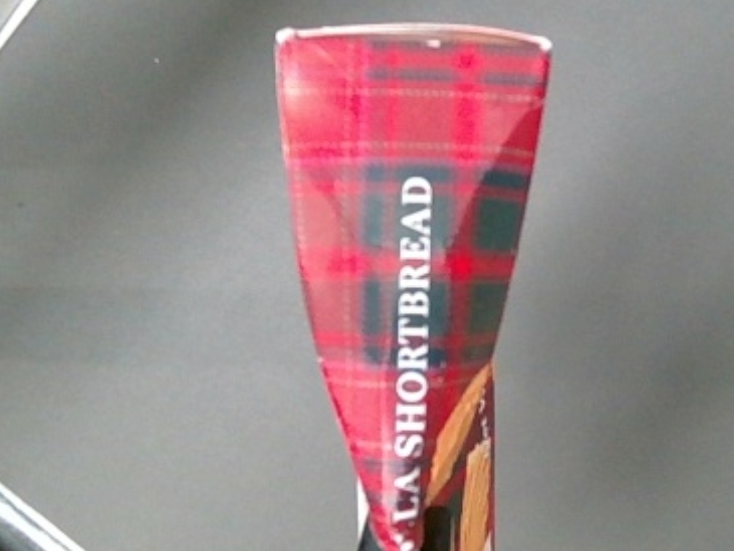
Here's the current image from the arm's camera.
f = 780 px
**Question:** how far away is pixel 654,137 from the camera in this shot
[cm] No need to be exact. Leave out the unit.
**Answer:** 53

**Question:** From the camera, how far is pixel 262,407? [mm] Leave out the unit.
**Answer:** 590

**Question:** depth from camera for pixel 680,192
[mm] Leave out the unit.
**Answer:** 528

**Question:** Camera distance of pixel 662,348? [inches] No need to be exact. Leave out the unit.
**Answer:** 21

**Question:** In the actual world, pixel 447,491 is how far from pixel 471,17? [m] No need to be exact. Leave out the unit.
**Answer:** 0.46

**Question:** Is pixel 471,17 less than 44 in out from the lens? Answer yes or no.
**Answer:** yes

